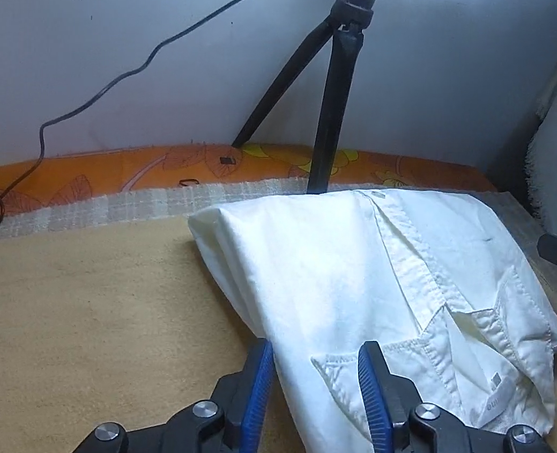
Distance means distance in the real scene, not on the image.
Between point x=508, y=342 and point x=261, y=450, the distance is 175mm.
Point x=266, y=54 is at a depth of 259mm.
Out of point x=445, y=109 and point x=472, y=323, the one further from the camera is point x=445, y=109.
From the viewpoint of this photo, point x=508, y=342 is 173mm away.
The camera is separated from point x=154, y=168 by 266mm.
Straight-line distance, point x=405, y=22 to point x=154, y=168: 286mm.
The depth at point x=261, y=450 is 129mm.
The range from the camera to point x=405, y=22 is 277mm.
